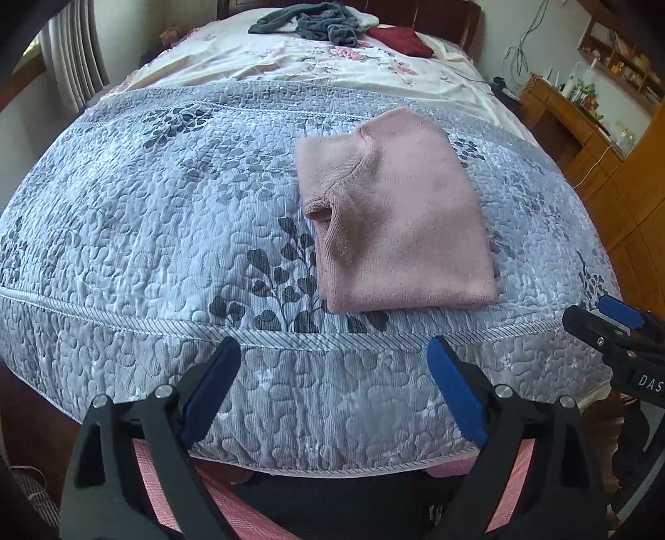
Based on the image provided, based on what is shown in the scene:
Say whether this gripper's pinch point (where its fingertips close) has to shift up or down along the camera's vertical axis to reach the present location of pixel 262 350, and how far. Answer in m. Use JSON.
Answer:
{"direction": "down", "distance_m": 0.043}

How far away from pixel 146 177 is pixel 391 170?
37.8 centimetres

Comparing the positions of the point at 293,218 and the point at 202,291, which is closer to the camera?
the point at 202,291

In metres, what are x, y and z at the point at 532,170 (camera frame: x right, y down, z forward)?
(0.545, -0.283, 0.500)

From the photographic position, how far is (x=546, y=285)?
0.323m

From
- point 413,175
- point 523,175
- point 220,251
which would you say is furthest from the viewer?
point 523,175

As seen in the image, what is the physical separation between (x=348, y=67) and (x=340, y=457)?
103.1 centimetres

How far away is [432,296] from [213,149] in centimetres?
40.7

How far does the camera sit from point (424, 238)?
0.894 feet

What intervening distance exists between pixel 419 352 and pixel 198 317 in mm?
240

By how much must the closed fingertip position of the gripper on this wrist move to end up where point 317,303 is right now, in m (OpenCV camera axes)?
(-0.018, -0.001, 0.146)

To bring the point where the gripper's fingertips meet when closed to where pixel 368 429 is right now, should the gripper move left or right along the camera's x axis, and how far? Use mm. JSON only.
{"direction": "right", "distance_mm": 36}

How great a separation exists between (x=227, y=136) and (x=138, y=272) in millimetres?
303

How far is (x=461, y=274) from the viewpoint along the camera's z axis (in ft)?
0.879

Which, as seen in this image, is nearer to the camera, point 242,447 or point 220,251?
point 242,447

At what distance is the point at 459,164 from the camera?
302 mm

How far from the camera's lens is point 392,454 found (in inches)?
8.79

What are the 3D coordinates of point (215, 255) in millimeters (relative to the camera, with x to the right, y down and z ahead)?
(-131, -20, 263)

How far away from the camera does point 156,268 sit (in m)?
0.251

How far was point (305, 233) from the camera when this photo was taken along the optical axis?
31.7 centimetres

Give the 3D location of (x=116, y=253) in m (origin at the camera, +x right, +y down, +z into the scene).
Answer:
(-0.279, -0.025, 0.239)

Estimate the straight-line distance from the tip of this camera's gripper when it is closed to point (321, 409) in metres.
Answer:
0.138

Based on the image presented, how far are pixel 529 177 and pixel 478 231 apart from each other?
1.383ft

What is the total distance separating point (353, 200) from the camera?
26.4cm

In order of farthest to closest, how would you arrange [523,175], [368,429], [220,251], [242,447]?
1. [523,175]
2. [220,251]
3. [368,429]
4. [242,447]

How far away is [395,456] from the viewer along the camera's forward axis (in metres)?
0.223

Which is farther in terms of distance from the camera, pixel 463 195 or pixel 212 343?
pixel 463 195
